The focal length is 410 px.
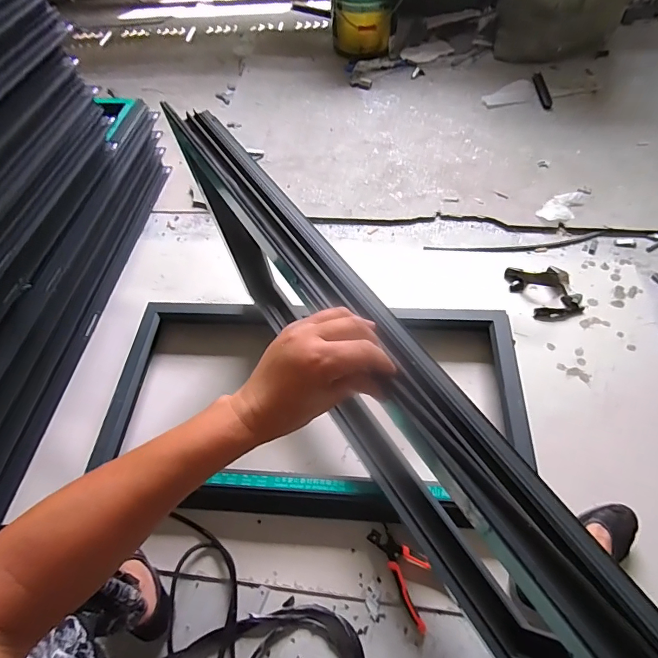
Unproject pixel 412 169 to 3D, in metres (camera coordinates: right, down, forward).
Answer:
(0.273, -0.519, 1.347)

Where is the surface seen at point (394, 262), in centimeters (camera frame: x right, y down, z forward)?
(18.6, -18.9, 116.5)

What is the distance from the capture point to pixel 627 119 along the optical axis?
57.27 inches

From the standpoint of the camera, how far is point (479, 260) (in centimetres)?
113.5

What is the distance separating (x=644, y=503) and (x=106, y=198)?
1.364 meters

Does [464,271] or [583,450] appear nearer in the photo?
[583,450]

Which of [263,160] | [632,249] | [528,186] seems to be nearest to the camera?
[632,249]

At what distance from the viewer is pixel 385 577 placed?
736 mm

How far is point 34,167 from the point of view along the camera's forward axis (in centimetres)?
82.4

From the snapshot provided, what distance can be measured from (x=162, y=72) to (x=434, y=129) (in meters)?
1.233

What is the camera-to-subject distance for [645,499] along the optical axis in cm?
78.2

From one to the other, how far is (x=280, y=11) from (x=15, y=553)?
8.196 ft

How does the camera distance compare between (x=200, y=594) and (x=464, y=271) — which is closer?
(x=200, y=594)

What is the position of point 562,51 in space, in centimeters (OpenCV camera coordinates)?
(92.5, -109.8, 163.3)

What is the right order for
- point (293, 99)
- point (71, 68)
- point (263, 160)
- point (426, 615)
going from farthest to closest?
point (293, 99) > point (263, 160) > point (71, 68) > point (426, 615)

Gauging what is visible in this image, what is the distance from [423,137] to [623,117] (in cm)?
71.1

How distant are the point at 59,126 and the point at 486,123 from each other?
1323 millimetres

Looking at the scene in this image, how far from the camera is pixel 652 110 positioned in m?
1.469

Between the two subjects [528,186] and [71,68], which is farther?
[528,186]

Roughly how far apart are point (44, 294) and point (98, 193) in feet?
0.978

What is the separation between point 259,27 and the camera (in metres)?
2.003

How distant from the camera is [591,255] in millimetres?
1130

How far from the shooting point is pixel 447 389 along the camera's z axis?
1.201ft
